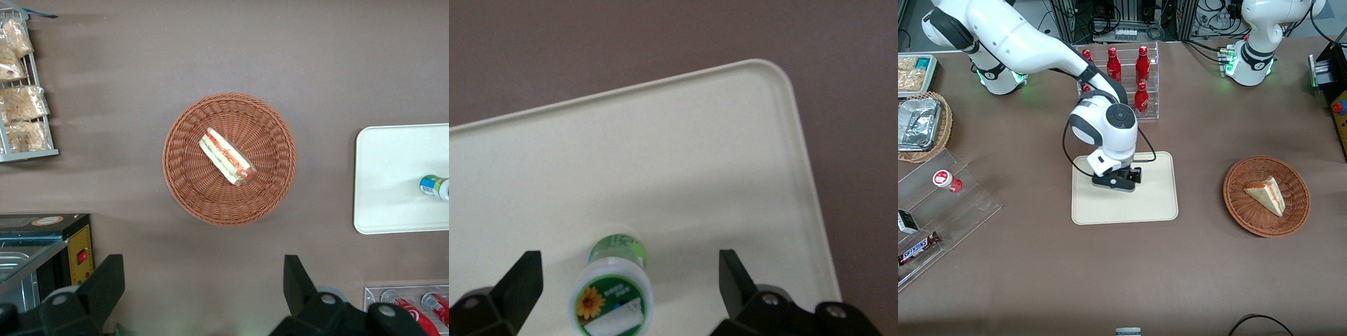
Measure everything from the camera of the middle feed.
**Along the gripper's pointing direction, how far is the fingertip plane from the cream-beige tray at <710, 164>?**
About 12.8 centimeters.

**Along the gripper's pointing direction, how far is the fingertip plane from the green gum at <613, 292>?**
About 2.9 centimeters.

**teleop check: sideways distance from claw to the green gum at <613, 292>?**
Left: 1.4 centimeters.

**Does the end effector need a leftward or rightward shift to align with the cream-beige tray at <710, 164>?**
Right.

